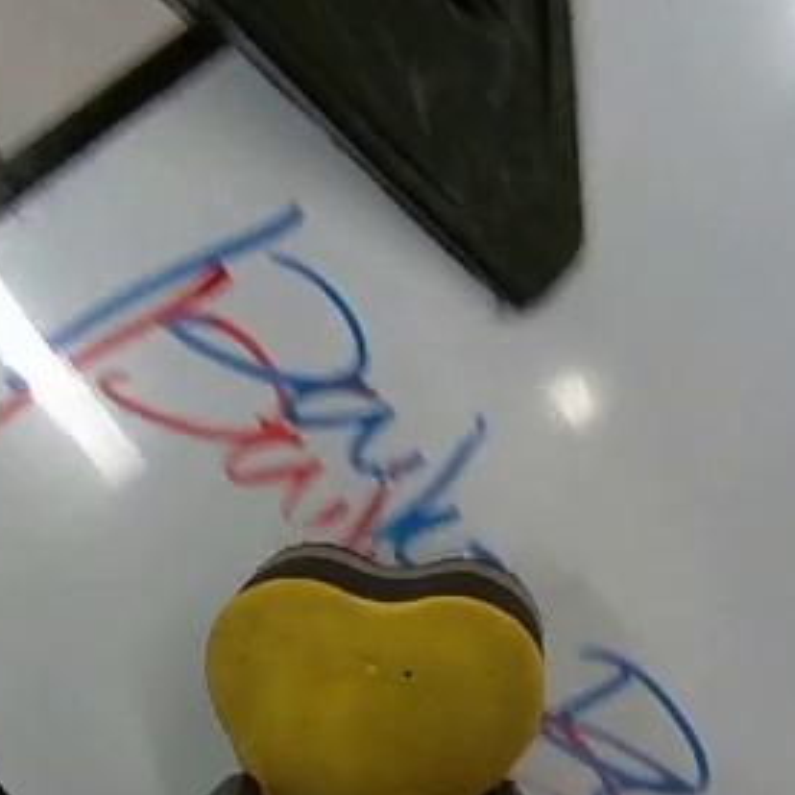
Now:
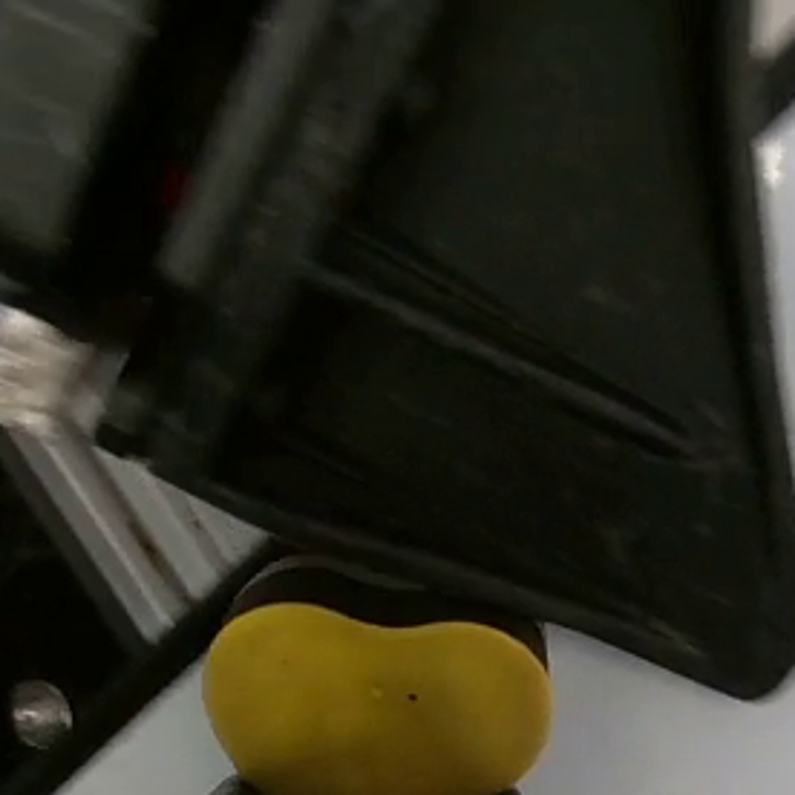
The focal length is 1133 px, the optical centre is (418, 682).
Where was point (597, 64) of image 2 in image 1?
out of view
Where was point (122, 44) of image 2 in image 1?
out of view
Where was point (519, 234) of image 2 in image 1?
out of view
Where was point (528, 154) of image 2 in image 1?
out of view
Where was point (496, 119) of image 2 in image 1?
out of view
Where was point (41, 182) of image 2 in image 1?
out of view
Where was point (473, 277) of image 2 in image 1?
out of view
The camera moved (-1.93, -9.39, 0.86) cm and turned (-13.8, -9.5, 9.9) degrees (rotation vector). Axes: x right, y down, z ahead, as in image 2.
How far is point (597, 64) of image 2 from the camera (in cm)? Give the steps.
Match in image 1: out of view, so can't triangulate
Depth ≈ 9.8 cm
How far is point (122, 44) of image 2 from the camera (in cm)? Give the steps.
Match in image 1: out of view, so can't triangulate
Depth ≈ 7.8 cm
